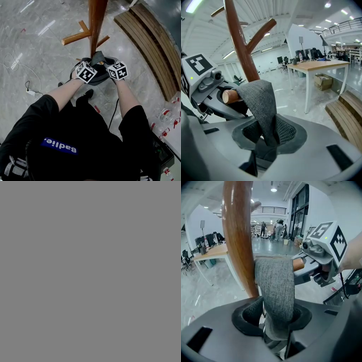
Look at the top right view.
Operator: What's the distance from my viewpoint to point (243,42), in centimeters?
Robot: 8.5 cm.
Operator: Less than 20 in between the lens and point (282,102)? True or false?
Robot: False.
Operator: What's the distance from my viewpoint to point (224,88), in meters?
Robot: 0.115 m.
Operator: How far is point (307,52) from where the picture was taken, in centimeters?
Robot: 290.4 cm.
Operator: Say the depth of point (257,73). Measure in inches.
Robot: 5.0 in.
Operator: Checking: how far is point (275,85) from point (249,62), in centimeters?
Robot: 219.2 cm.
